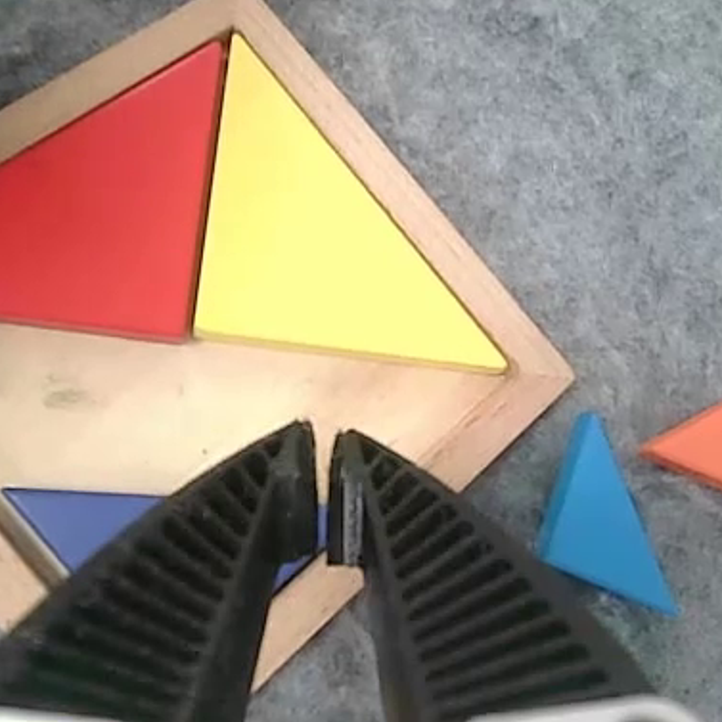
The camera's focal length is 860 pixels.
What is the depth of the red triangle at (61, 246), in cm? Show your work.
Physical size: about 4.0 cm
Edge pixels: (11, 160), (111, 332)
Size in the image = sqrt((111 - 11)^2 + (332 - 160)^2) = 199 px
Distance = focal length * physical size / size in the image = 860 * 4.0 / 199 = 17.3 cm
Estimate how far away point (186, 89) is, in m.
0.186
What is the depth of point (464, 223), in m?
0.208
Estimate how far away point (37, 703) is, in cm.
7.8
